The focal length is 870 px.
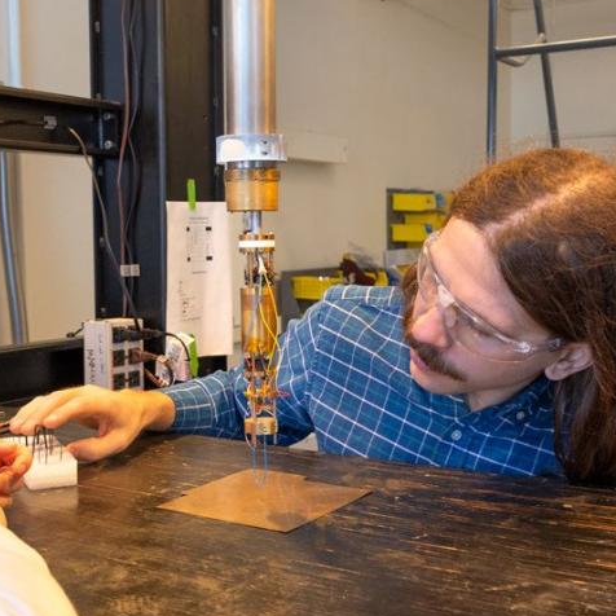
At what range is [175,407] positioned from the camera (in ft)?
4.00

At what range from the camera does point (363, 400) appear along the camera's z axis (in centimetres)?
121

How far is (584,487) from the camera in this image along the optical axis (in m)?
0.94

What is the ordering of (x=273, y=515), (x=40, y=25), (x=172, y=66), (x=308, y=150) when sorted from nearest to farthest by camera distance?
1. (x=273, y=515)
2. (x=172, y=66)
3. (x=40, y=25)
4. (x=308, y=150)

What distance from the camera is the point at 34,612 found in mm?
503

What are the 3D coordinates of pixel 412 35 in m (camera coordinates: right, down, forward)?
(0.52, -1.35, 4.34)

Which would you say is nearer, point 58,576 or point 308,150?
point 58,576

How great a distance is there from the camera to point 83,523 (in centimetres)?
84

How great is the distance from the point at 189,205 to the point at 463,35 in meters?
3.48

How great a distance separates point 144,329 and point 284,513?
3.08 ft

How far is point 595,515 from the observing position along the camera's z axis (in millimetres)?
837

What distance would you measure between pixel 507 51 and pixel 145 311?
1104mm

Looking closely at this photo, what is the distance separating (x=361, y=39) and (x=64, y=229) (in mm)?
1991

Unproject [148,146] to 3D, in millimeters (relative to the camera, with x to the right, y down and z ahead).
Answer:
(-316, -319, 1749)

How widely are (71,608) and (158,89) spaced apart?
1.35 metres

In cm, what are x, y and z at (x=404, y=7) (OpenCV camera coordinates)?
(47, -146, 424)

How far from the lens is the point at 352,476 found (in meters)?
0.97

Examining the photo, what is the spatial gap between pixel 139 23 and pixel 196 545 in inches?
49.6

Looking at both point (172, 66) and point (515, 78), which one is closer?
point (172, 66)

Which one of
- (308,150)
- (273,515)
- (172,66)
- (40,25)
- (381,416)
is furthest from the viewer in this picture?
(308,150)

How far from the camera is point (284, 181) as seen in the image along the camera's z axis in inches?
139

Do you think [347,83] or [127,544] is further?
[347,83]

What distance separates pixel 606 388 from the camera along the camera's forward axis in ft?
3.38
